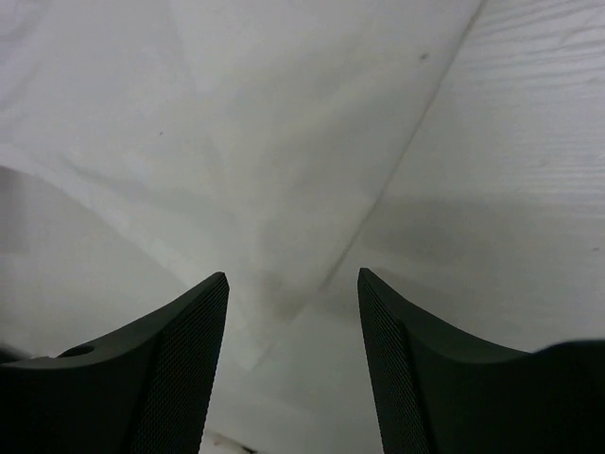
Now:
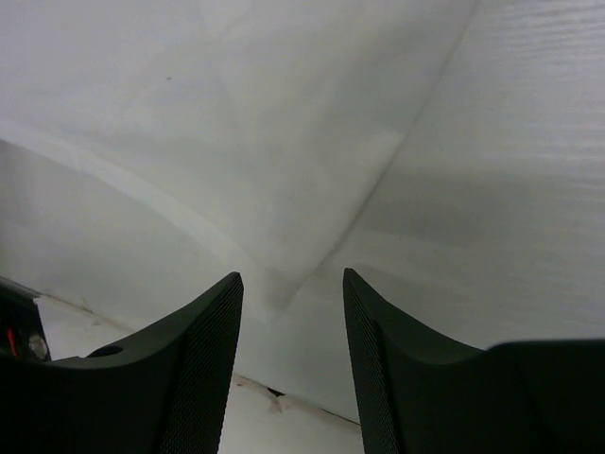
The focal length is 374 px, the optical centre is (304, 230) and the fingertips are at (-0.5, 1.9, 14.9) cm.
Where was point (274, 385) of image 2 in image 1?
[251, 443]
